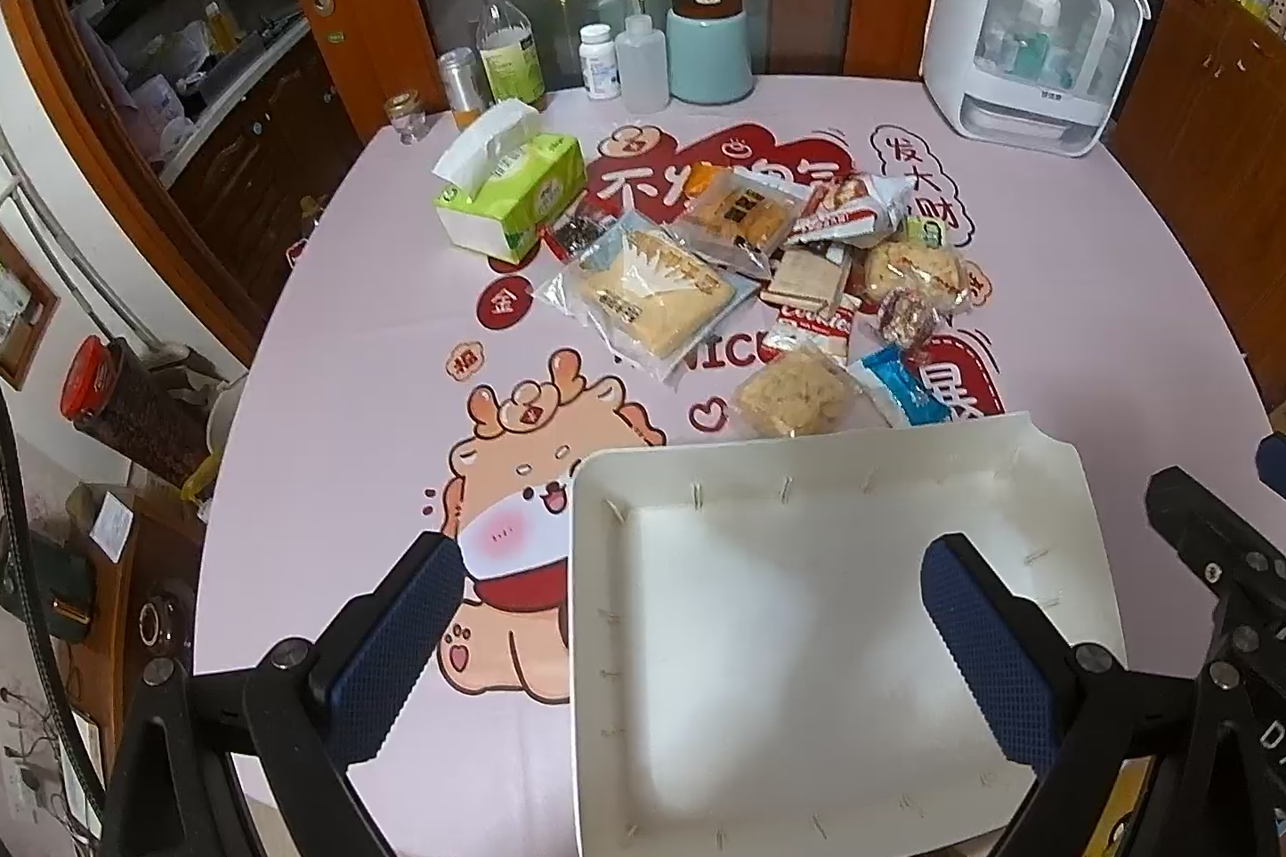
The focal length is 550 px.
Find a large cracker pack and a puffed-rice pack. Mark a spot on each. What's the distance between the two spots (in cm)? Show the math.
Large cracker pack: at (651, 297), depth ≈ 44.1 cm
Puffed-rice pack: at (790, 396), depth ≈ 38.8 cm
Offset in the image plane ≈ 13.0 cm
Depth offset = 44.1 - 38.8 = 5.3 cm
Distance = √(offset in the image plane² + depth offset²) = √(13.0² + 5.3²) = 14.0 cm
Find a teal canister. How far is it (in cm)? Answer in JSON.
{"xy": [708, 48], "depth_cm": 57.3}
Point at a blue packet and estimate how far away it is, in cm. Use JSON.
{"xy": [903, 396], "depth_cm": 39.0}
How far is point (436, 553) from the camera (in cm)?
9.7
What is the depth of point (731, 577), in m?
0.346
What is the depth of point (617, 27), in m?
0.647
